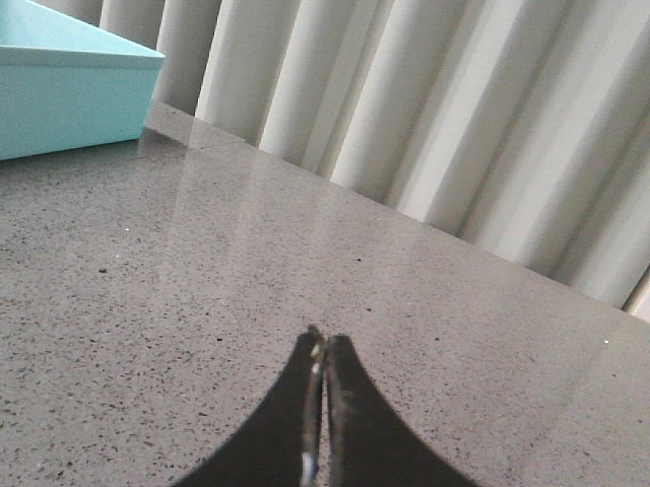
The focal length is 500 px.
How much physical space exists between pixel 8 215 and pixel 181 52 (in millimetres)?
481

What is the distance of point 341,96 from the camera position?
27.68 inches

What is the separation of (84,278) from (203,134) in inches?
16.32

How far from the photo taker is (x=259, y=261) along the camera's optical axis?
422mm

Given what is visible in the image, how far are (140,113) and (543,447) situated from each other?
50.8cm

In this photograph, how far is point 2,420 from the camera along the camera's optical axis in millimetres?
218

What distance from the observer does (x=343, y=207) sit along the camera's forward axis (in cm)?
61.7

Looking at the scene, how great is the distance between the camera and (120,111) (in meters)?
0.533

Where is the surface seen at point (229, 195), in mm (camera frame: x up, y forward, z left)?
(40, 533, 107)

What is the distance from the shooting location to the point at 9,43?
2.059 ft

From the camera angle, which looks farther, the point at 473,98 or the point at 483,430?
the point at 473,98

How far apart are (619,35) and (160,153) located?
20.72 inches

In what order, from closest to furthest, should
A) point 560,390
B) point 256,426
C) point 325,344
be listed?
point 256,426 → point 325,344 → point 560,390

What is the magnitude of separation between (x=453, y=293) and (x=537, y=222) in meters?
0.205

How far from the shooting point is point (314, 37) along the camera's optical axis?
26.19 inches

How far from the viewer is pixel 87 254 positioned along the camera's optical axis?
1.148 feet

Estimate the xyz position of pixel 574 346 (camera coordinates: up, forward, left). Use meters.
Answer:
(-0.107, 0.473, -0.231)

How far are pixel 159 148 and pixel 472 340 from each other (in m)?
0.409

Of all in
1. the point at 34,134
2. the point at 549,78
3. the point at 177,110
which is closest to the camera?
the point at 34,134

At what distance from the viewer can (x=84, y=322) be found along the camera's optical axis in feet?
0.947

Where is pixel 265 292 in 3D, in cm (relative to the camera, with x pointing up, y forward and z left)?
(-4.6, 38.1, 4.9)

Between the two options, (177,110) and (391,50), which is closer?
(391,50)

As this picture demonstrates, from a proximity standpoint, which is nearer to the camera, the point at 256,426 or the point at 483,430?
the point at 256,426
